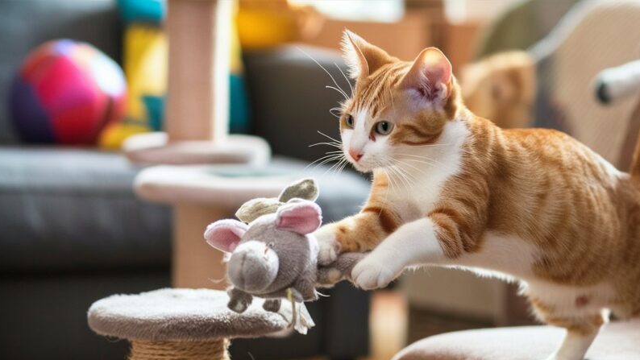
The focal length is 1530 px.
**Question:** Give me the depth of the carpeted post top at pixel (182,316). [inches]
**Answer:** Depth: 60.7 in.

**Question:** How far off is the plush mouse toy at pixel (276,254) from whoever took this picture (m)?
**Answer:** Looks like 1.385 m.

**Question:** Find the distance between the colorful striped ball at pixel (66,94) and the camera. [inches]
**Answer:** Maybe 106.1 in.

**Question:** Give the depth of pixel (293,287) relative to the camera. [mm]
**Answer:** Roughly 1399 mm from the viewpoint.

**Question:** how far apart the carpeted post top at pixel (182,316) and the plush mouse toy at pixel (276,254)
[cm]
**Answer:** Just about 20.1 cm.

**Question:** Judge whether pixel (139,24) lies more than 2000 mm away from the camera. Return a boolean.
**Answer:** true

